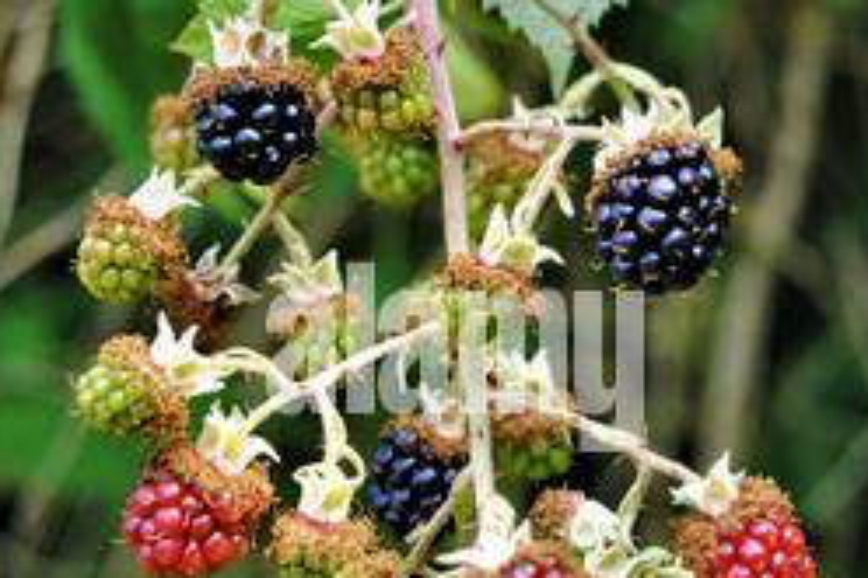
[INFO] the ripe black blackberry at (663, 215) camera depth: 41 cm
